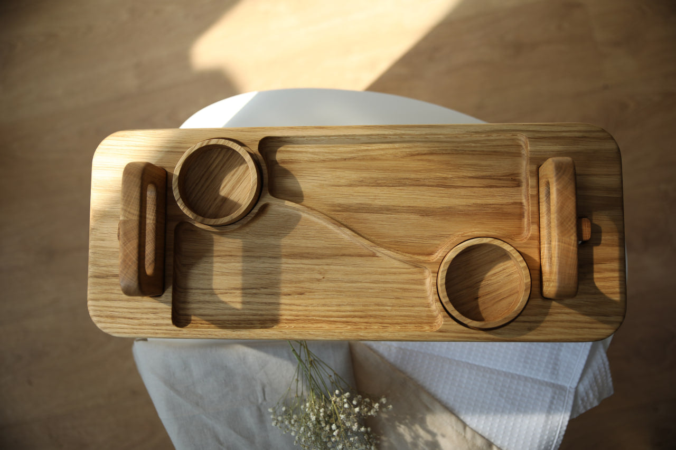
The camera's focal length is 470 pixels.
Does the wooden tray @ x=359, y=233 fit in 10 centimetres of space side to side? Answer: No.
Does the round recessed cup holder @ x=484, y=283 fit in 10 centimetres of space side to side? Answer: Yes.
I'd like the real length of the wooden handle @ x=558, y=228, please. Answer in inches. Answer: 4.6 inches.
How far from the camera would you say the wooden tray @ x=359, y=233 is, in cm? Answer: 43.7 centimetres.
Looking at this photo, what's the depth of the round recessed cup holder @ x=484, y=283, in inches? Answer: 16.6 inches.
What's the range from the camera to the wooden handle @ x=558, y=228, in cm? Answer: 39.2 centimetres.
